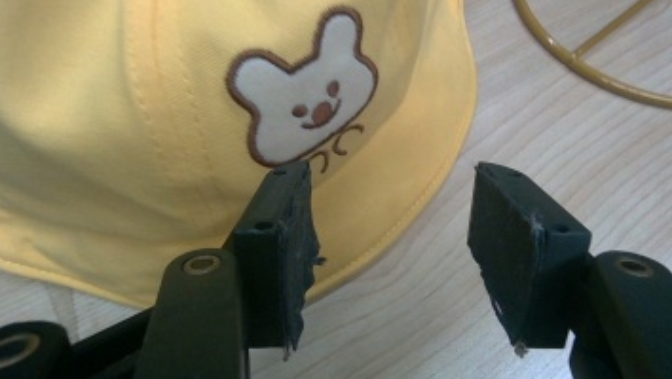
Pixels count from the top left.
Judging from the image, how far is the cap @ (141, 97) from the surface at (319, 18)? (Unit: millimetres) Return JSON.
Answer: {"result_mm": 47}
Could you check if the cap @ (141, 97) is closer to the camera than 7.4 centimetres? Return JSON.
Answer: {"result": false}
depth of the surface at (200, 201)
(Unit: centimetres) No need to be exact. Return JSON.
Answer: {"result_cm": 12}
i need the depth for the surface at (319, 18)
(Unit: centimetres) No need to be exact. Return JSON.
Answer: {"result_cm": 10}
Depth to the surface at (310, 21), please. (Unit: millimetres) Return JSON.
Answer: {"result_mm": 101}
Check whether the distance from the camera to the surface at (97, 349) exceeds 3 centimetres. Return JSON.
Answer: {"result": true}
